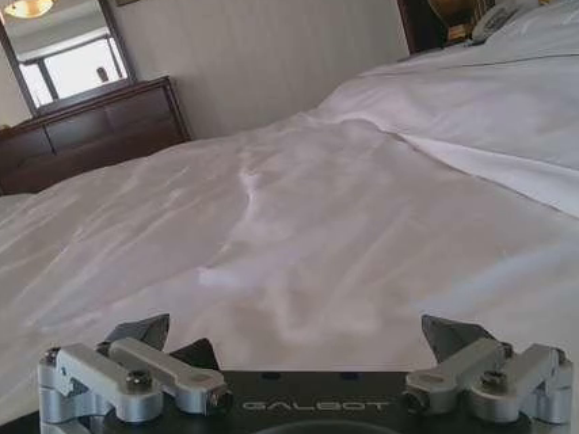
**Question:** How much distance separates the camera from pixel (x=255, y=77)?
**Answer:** 3.48 metres

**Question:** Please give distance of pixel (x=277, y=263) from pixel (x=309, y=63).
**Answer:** 3.23 metres

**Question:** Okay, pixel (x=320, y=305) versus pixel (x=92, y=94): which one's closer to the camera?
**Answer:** Pixel (x=320, y=305)

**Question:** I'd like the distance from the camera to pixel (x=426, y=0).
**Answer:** 3.33 metres

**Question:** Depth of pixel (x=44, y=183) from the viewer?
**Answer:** 2.99 metres

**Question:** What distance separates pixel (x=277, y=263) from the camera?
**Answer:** 0.46 metres

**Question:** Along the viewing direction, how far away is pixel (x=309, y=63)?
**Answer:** 3.51 metres

